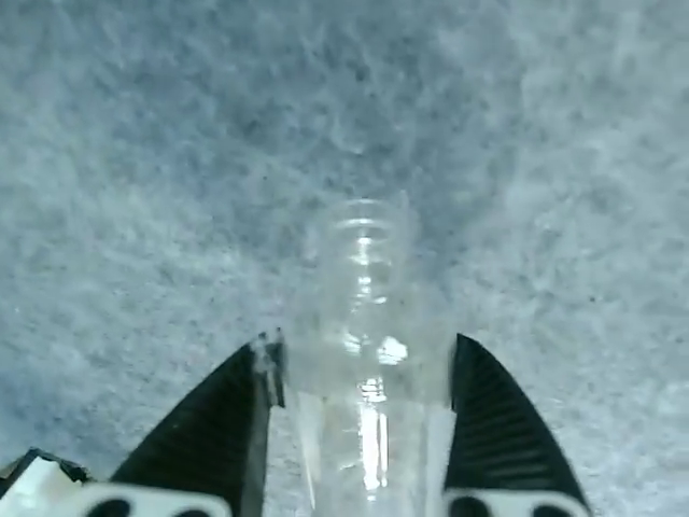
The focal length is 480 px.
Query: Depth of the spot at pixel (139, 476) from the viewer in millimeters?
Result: 75 mm
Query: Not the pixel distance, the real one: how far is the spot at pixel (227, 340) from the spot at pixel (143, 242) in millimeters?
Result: 39 mm
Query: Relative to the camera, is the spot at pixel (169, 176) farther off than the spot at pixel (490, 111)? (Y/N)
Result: Y
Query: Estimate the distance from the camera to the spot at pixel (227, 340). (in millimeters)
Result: 153 mm
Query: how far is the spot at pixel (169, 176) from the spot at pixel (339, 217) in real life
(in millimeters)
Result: 45 mm
